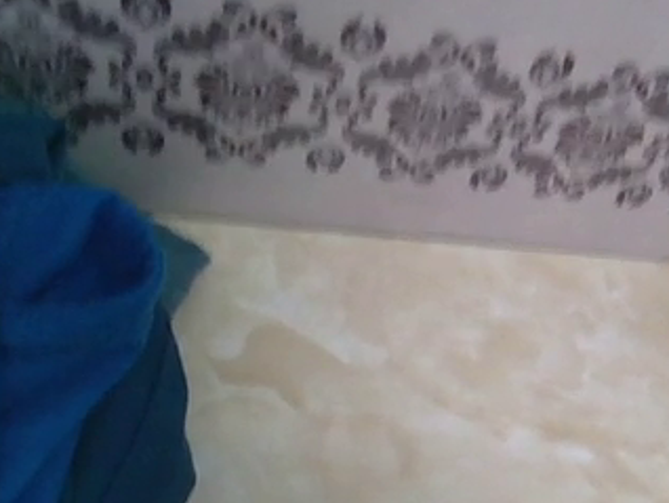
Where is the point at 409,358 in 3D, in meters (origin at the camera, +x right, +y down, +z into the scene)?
(0.028, 0.039, 0.301)

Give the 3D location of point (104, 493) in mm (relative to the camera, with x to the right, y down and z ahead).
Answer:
(-57, 61, 210)

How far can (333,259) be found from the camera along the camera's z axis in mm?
316

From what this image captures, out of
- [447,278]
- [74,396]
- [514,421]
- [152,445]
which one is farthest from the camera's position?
[447,278]

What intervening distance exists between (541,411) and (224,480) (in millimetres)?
118

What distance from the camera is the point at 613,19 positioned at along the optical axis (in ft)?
0.767

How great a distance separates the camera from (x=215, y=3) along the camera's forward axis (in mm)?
227

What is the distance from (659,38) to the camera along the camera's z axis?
24.0 cm

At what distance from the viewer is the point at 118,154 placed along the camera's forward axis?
0.919 ft

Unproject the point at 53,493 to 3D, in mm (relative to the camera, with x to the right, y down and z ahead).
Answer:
(-65, 57, 197)

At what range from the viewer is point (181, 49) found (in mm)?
242

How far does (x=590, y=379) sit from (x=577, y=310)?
30 millimetres

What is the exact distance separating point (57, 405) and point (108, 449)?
2.2cm

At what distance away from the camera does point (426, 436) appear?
0.287 metres

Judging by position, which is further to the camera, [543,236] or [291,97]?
[543,236]

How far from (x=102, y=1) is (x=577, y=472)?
0.218 metres

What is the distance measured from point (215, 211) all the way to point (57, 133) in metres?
0.085

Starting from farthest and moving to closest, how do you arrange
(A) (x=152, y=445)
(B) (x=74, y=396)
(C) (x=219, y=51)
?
(C) (x=219, y=51)
(A) (x=152, y=445)
(B) (x=74, y=396)

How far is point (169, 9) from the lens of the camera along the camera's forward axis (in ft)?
0.753

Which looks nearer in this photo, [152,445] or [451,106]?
[152,445]

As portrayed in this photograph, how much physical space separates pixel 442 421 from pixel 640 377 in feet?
0.286

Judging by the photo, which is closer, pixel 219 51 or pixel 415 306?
pixel 219 51

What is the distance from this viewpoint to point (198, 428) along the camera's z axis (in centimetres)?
27.3
